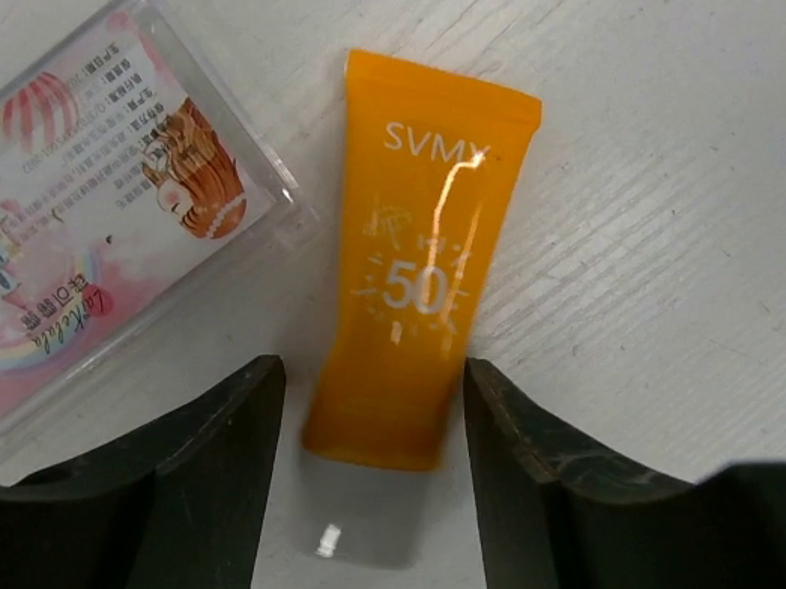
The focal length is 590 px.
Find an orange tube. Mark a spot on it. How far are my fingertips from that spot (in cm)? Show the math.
Where the fingertips would meet: pixel (371, 371), depth ≈ 14.9 cm
Orange tube: pixel (439, 140), depth ≈ 12.8 cm
Ahead = object depth − fingertip depth = 12.8 − 14.9 = -2.1 cm
Right of the fingertips ≈ 1.5 cm
Down from the fingertips ≈ -5.2 cm
Distance = √(ahead² + right² + down²) = √((-2.1)² + 1.5² + (-5.2)²) = 5.8 cm
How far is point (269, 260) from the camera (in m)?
0.145
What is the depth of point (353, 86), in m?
0.129
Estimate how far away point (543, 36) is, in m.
0.137
